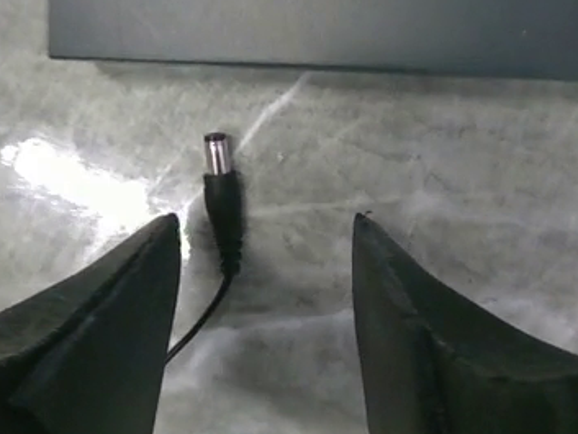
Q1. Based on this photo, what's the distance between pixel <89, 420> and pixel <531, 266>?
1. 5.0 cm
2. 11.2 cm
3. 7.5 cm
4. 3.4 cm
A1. 2

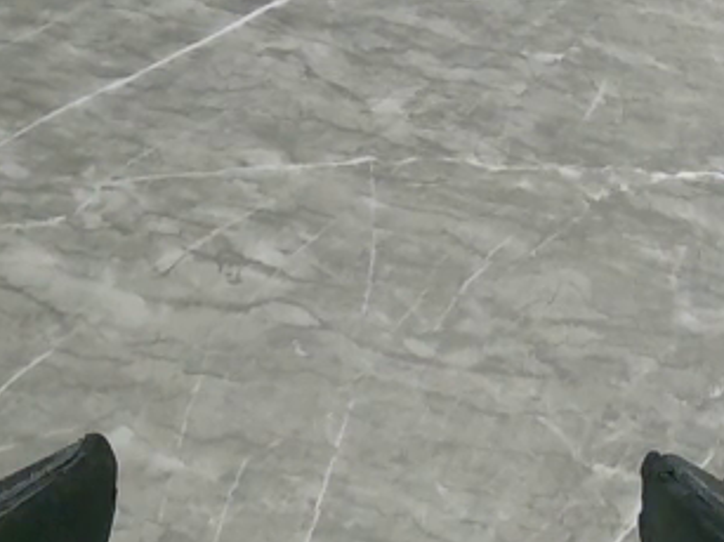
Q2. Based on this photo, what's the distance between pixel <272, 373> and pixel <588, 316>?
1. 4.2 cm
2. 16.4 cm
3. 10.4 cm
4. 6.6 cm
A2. 3

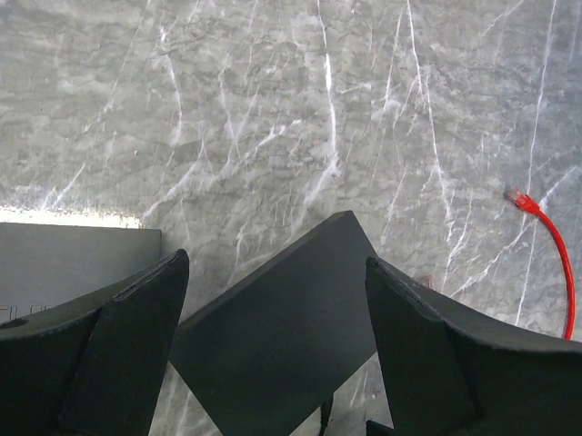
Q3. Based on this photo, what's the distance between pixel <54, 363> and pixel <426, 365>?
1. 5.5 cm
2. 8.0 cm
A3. 2

